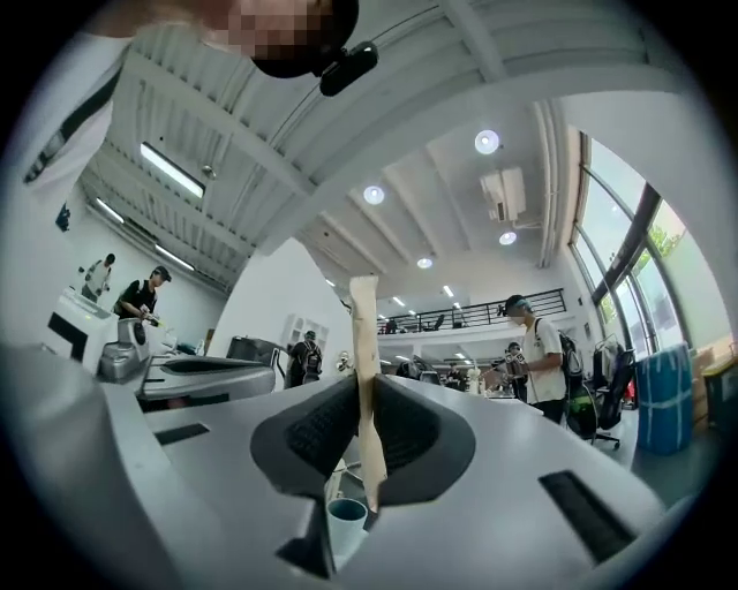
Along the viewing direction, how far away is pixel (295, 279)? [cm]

361.3 cm

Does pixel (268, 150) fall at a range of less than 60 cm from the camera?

No

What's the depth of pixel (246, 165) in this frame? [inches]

55.6 in

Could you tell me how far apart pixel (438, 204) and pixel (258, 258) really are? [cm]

474.7 cm

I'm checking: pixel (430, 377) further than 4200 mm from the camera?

No

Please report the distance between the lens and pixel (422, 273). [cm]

674.2 cm

